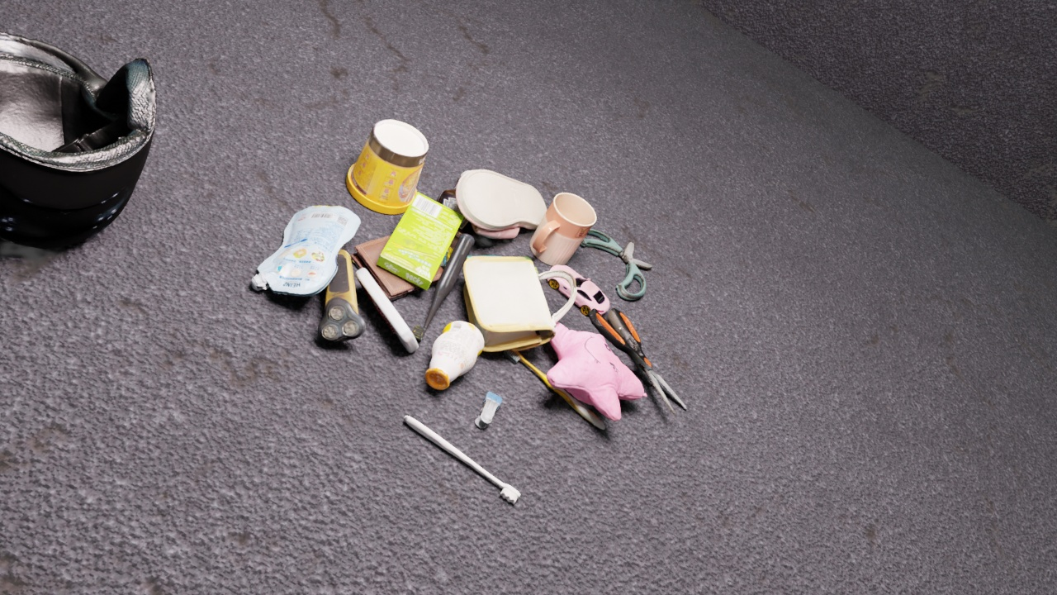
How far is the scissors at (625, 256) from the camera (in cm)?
141.6
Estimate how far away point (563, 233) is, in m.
1.280
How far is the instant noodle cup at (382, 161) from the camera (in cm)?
124.0
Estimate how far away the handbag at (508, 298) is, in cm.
116.4
